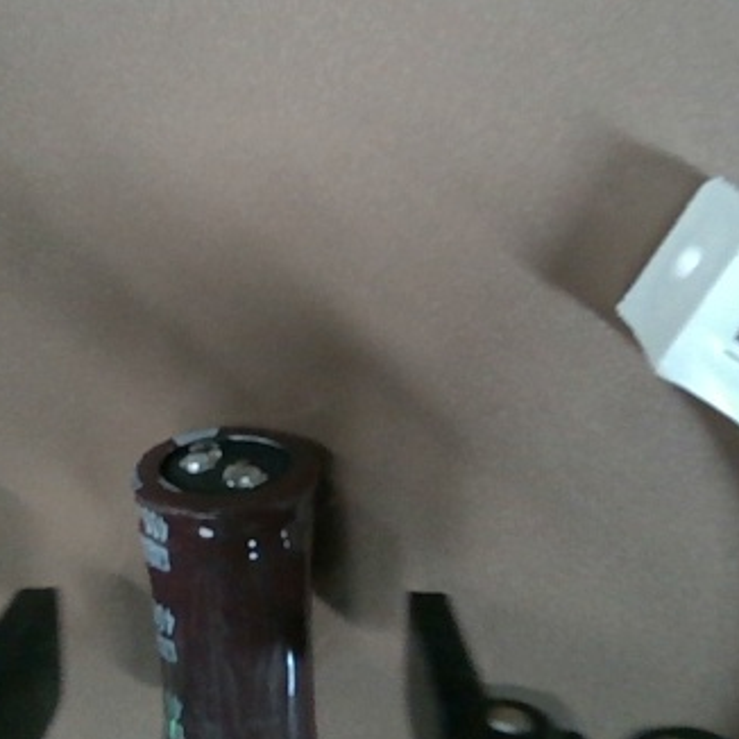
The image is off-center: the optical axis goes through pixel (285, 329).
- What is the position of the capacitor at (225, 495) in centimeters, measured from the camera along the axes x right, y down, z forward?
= -0.9, 2.6, 13.6
